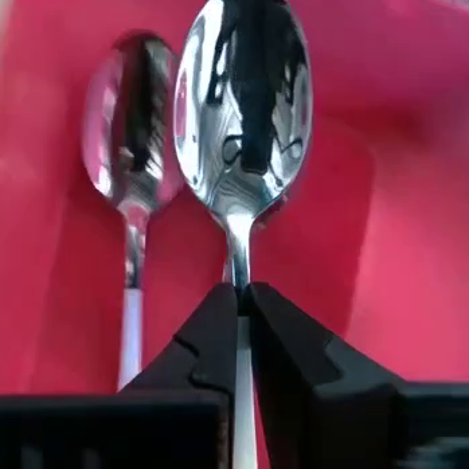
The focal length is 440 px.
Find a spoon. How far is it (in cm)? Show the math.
Position in the image: (242, 118)
Endpoints: (175, 139), (308, 139)
Span in the image = 308 - 175 = 133 px
Real span ≈ 3.3 cm
Distance = focal length * real span / span in the image = 440 * 3.3 / 133 = 10.9 cm
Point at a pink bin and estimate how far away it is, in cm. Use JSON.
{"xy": [410, 245], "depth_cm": 17.0}
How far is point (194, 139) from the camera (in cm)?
10.6
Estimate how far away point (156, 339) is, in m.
0.151
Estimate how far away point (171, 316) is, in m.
0.152
